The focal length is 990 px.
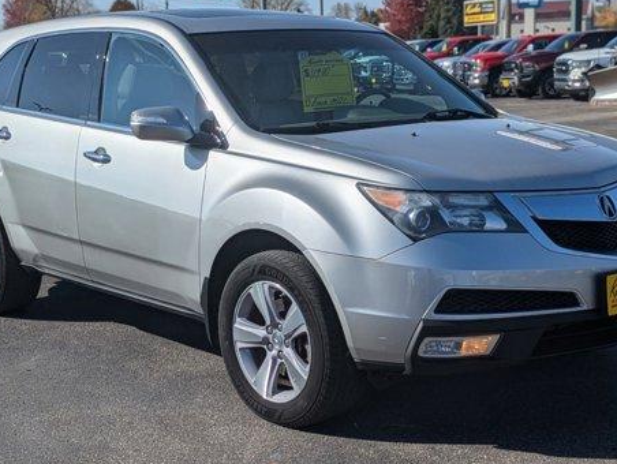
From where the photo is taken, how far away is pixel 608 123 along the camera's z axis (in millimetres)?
19007

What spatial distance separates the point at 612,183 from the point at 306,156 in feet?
4.21

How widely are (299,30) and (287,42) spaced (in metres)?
0.20

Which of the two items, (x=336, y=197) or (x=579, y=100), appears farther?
(x=579, y=100)

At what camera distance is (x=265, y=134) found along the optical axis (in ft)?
14.5

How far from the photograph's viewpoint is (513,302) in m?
3.77

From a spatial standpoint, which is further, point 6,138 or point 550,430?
point 6,138

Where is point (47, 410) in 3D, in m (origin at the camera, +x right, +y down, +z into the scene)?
(-1.23, 0.84, 4.63)

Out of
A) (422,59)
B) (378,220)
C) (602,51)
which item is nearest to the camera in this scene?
(378,220)

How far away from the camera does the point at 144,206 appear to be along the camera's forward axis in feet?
15.7

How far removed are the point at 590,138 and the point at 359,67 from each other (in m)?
1.21

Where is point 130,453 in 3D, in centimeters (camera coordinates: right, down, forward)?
(-74, 92, 409)

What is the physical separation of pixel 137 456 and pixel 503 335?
1.57m

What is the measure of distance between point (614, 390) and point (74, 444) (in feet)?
8.13

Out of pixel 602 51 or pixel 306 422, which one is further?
pixel 602 51

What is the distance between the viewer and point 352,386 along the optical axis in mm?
4072

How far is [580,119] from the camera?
20147 mm

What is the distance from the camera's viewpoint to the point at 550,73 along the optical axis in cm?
2790

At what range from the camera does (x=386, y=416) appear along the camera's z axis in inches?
174

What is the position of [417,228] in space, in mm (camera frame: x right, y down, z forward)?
(413, -13, 3773)

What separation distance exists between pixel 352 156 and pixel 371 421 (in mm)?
1194

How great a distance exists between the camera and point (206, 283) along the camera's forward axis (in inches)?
179

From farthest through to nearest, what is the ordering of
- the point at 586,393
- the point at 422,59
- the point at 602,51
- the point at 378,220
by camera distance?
the point at 602,51
the point at 422,59
the point at 586,393
the point at 378,220
